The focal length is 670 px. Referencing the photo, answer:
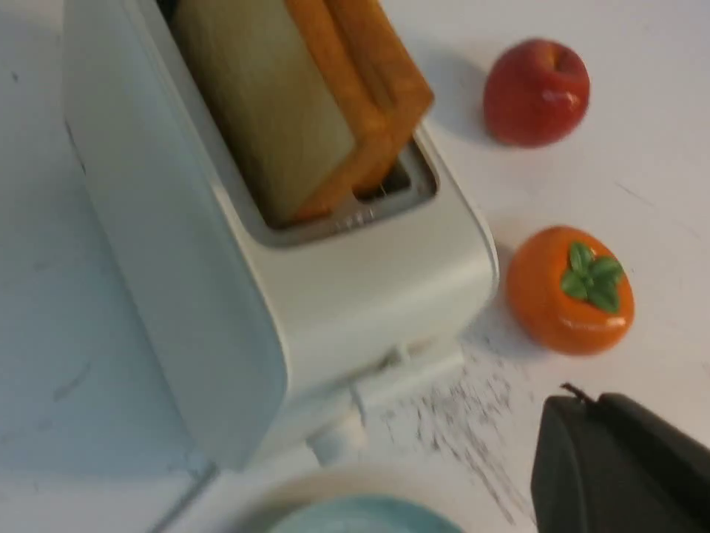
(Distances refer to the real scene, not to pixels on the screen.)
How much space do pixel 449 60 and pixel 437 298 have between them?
377 mm

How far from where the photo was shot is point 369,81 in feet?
0.770

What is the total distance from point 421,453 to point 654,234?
0.307m

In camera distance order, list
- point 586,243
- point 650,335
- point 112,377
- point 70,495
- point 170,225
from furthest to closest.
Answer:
point 650,335, point 586,243, point 112,377, point 70,495, point 170,225

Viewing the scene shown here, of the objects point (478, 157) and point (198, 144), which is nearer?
point (198, 144)

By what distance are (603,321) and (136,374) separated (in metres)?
0.298

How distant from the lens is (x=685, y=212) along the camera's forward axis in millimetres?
612

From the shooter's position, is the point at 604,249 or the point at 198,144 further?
the point at 604,249

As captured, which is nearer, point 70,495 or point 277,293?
point 277,293

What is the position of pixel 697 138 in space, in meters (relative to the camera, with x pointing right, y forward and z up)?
(0.331, 0.668, 0.124)

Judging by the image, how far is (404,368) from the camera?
27.3 cm

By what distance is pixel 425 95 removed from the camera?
0.783 feet

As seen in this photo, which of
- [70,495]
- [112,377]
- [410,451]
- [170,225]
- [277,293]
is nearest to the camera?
[277,293]

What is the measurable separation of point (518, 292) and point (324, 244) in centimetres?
23.7

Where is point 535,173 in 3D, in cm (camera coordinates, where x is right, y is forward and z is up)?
(15.1, 57.0, 7.8)

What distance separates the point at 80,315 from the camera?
386 mm

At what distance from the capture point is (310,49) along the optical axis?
0.236 m

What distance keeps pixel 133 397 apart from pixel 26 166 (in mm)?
165

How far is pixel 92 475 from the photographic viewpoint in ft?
1.149

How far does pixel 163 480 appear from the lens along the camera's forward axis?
1.185ft

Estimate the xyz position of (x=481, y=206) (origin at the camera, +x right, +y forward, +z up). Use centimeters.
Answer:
(10.0, 53.4, 4.7)

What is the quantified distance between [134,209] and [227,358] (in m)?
0.097

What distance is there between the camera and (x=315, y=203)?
0.263m
